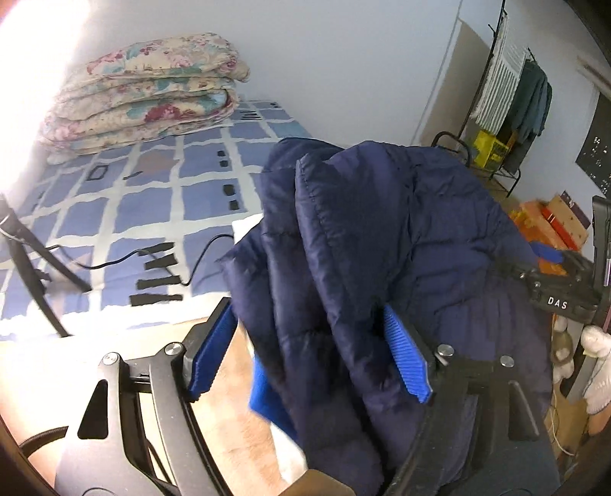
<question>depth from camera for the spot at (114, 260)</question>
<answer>27.6 cm</answer>
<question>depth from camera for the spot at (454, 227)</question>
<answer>16.9 cm</answer>
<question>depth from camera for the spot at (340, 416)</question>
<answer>7.8 cm</answer>
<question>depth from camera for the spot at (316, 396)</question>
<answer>8.2 cm</answer>
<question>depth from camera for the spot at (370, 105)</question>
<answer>107.4 cm</answer>
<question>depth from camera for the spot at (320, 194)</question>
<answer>10.7 cm</answer>
